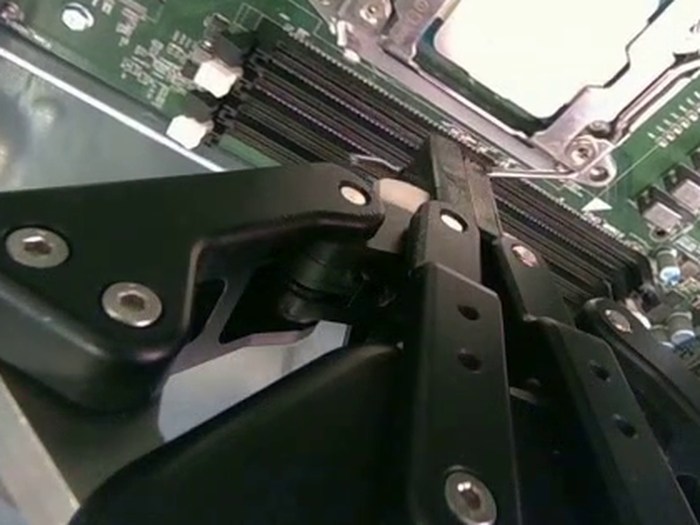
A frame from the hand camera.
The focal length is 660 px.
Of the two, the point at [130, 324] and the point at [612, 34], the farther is the point at [612, 34].
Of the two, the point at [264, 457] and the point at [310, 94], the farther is the point at [310, 94].
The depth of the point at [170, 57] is 19 centimeters.
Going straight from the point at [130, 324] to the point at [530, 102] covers 13 centimeters.
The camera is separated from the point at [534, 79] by 16 centimeters.
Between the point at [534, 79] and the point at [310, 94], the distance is 6 centimeters.
